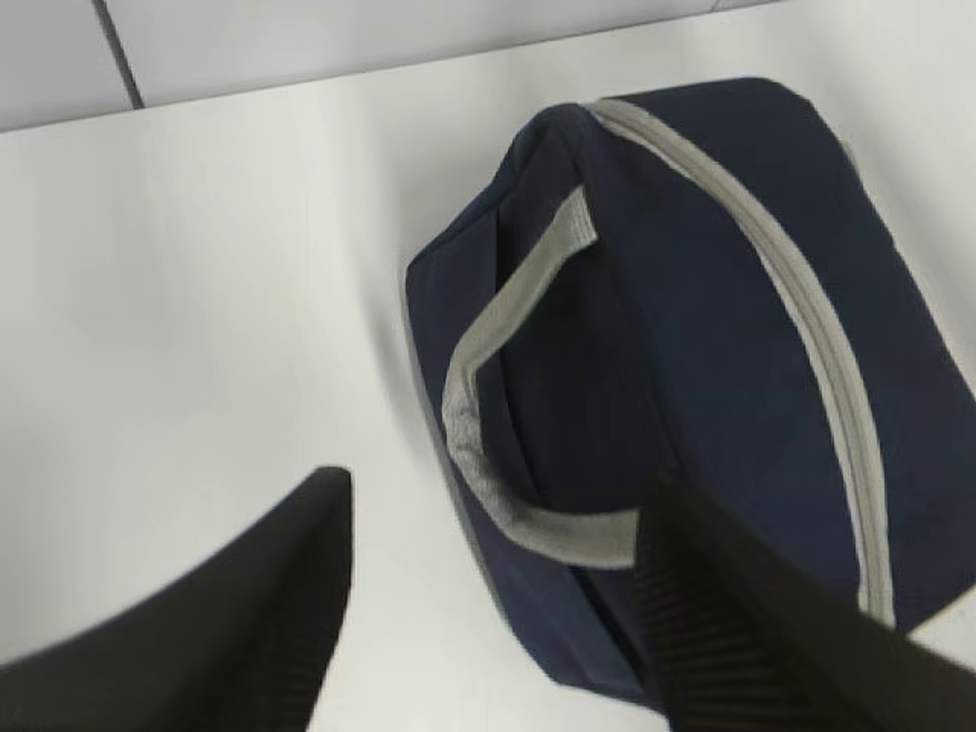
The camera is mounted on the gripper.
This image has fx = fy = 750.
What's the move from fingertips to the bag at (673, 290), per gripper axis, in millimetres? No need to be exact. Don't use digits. Right: fifty-six millimetres, up: two millimetres, forward: one hundred thirty millimetres.
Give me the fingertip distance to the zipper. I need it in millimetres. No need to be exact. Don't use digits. One hundred sixty-eight millimetres.
